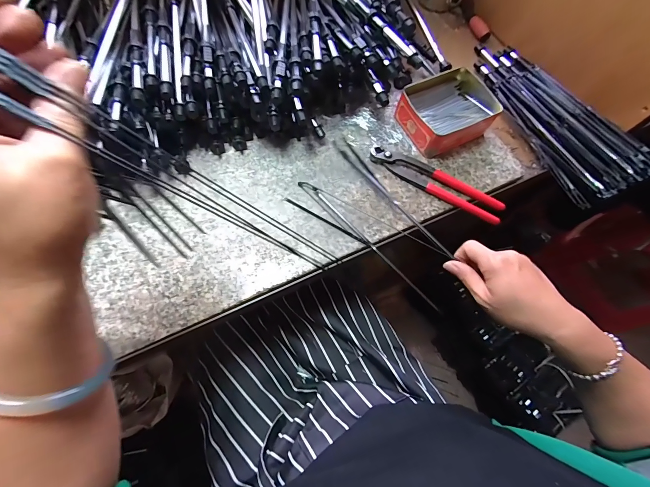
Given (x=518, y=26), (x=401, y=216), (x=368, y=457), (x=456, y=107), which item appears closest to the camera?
(x=368, y=457)

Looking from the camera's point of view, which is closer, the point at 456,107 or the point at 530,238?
the point at 456,107

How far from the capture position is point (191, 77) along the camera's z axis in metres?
0.38

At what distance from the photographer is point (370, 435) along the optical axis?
0.32 m

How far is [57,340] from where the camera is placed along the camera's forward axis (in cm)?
16.9

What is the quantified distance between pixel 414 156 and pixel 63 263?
42.0cm

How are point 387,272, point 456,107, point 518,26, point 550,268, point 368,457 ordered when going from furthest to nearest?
point 550,268, point 387,272, point 518,26, point 456,107, point 368,457

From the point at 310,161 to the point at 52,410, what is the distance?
0.36 metres

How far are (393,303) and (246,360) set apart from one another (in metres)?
0.78

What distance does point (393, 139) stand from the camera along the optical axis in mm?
452

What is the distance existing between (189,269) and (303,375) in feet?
0.88

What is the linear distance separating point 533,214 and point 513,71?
96.9 centimetres

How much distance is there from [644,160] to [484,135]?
0.696 feet

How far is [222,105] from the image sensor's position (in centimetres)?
39.9

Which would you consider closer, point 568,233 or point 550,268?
point 568,233

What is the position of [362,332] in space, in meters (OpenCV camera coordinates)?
(0.061, 0.142, 0.478)

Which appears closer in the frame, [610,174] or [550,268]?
[610,174]

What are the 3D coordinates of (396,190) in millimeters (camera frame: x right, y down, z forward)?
(101, -74, 423)

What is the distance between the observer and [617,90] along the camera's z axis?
466mm

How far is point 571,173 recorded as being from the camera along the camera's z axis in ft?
1.43

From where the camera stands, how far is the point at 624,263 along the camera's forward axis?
1.12 m

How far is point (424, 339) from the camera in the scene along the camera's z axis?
1133 millimetres

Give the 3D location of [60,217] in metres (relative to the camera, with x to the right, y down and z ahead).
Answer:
(-0.130, -0.013, 0.147)
